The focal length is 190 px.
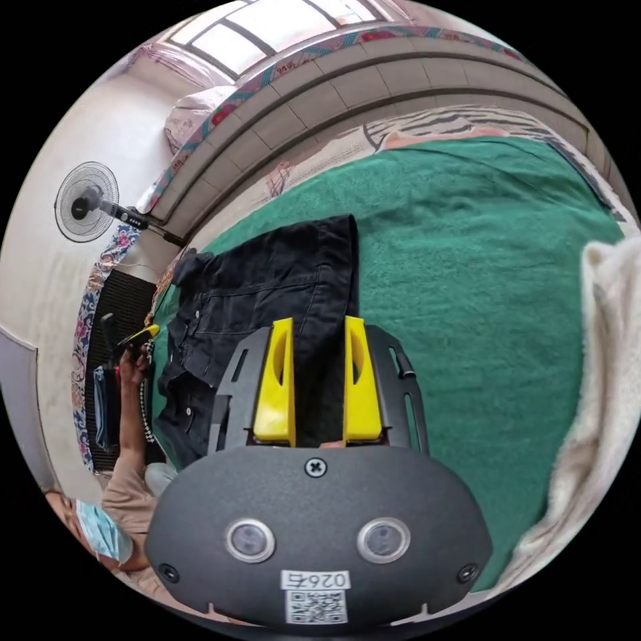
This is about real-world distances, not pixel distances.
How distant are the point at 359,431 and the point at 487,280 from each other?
0.585 feet

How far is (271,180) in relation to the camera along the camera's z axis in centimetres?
41.1

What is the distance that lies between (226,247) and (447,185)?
1.450 ft

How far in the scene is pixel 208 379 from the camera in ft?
0.977

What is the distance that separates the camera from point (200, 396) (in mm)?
320

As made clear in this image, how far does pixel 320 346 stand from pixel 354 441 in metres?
0.127

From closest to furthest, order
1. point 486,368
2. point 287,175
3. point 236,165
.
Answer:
1. point 486,368
2. point 287,175
3. point 236,165

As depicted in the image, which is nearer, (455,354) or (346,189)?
(455,354)

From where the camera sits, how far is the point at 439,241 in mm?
164

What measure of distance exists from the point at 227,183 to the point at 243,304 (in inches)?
40.64

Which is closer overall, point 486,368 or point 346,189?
point 486,368

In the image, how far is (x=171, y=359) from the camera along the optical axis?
0.445m

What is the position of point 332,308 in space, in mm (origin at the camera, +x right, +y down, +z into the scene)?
(12, -19, 196)

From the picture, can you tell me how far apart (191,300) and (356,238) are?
44.2 cm

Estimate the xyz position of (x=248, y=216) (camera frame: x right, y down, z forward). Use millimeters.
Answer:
(-171, -256, 380)

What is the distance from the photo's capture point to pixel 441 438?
12.5cm

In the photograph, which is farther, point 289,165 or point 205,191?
point 205,191

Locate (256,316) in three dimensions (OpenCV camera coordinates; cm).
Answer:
(-9.1, -1.3, 25.9)

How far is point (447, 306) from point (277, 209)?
0.327 m

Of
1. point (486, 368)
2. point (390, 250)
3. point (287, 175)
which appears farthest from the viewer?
point (287, 175)

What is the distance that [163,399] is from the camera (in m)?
0.470

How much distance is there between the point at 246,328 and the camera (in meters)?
0.274

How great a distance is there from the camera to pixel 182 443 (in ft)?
0.909
